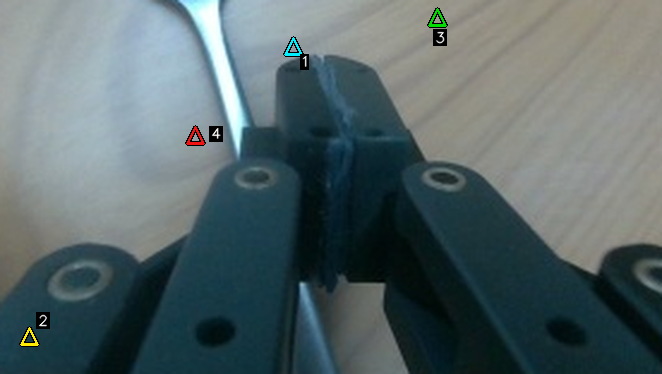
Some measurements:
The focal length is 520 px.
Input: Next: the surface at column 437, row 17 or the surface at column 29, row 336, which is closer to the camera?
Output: surface at column 29, row 336
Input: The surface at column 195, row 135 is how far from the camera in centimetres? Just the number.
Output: 10.6
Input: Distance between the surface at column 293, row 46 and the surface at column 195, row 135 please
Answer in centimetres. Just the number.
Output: 2.9
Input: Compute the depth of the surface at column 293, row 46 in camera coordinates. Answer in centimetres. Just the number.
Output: 11.2
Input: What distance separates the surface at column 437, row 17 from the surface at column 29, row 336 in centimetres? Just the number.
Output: 10.3
